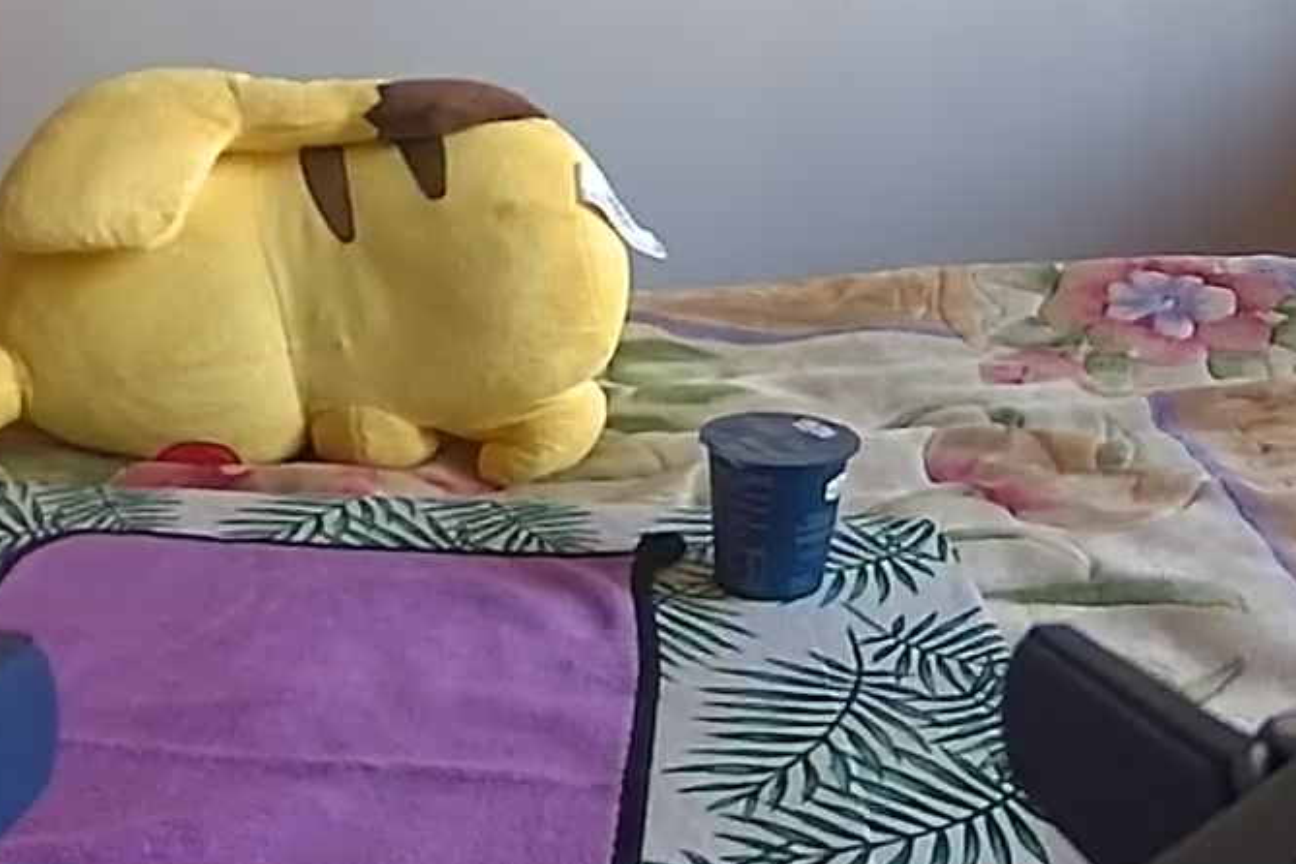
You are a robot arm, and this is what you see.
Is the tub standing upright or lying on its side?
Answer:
It is standing upright.
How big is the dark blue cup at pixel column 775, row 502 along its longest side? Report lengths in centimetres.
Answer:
8.0
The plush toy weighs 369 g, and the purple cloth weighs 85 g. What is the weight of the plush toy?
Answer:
The plush toy weighs 369 g.
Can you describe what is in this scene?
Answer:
A large yellow plush toy with brown stripes lies on a floral blanket against a plain grey wall. In front of it are a purple cloth with a dark edge and a white cloth with a green leaf pattern, with a dark blue tub on the leaf-patterned cloth. Parts of a black object and a blue object show at the edges of the view.
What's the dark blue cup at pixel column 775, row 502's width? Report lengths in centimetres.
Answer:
5.3
